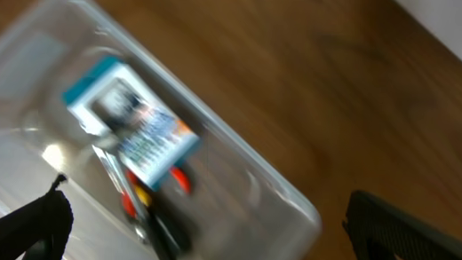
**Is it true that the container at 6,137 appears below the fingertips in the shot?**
No.

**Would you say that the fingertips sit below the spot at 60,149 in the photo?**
Yes.

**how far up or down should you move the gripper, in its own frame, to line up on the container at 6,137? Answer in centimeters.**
Shift 10.1 centimeters down.

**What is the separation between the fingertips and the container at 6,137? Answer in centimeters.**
Distance is 34.1 centimeters.

